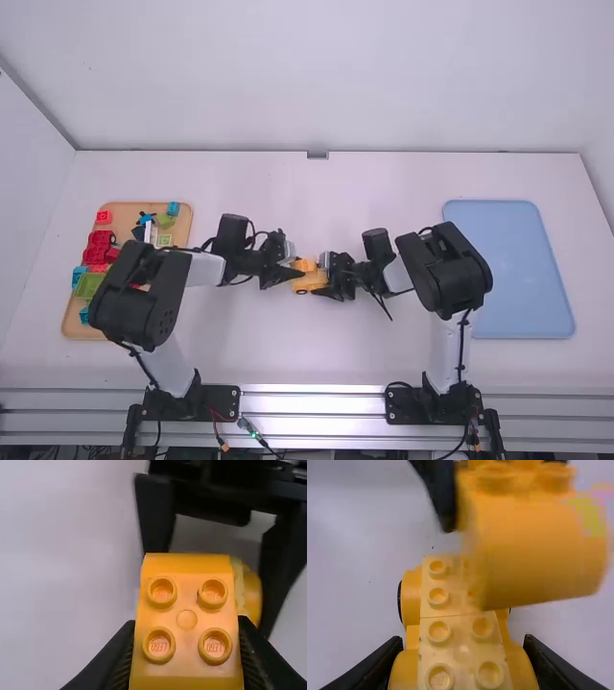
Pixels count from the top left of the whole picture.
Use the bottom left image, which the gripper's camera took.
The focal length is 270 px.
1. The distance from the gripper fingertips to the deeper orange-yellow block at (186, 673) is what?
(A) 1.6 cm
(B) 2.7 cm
A
